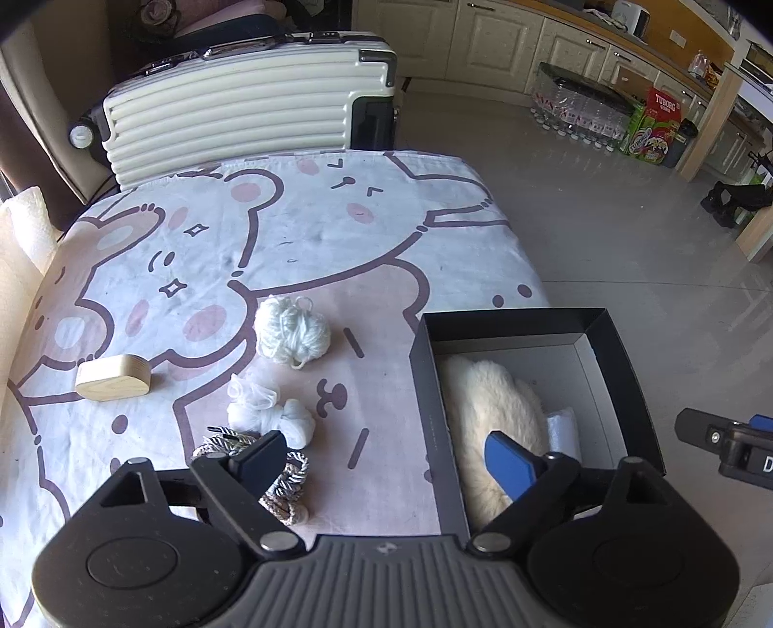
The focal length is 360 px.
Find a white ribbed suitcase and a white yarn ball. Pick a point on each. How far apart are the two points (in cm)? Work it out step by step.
White ribbed suitcase: pixel (318, 90), depth: about 41.6 cm
White yarn ball: pixel (293, 336), depth: about 29.6 cm
Offset across the image: about 36.8 cm
Depth offset = 41.6 - 29.6 = 12.0 cm
Total distance = sqrt(offset across the image^2 + depth offset^2) = sqrt(36.8^2 + 12.0^2) = 38.7 cm
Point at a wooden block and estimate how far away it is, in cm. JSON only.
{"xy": [119, 376], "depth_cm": 26.0}
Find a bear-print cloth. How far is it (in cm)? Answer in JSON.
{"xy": [164, 271], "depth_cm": 37.2}
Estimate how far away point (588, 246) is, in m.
0.728
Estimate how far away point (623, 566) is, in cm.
4.6
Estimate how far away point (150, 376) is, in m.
0.296
